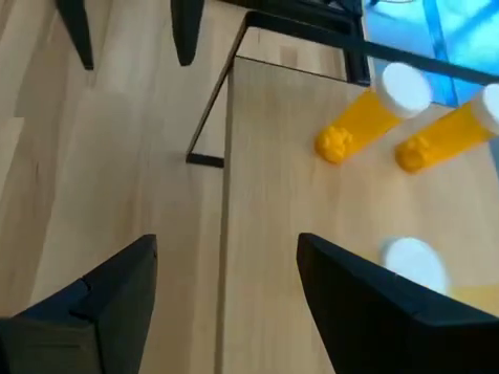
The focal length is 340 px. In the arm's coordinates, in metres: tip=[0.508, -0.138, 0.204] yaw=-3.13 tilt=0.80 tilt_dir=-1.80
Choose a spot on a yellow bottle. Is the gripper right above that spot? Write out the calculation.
Yellow bottle: pixel (393, 103)
Spot straight below the gripper: (154, 303)
Offset right in the image ≈ 0.078 m
Offset up in the image ≈ 0.070 m
Image right, in the arm's axes = (cos(yaw), sin(yaw)) = (cos(-3.13), sin(-3.13)) = (-1.000, -0.012)
Image up, in the arm's axes = (-sin(yaw), cos(yaw)) = (0.012, -1.000)
Move = offset right × image right + offset up × image up = 0.078 × (-1.000, -0.012) + 0.070 × (0.012, -1.000) = (-0.077, -0.071) m
Goal = tip + move = (0.508, -0.138) + (-0.077, -0.071) = (0.431, -0.209) m
Distance to move = √((-0.077)² + (-0.071)²) = 0.105 m
Lined up (within 0.02 m)? 0.105 ≥ 0.02, so no
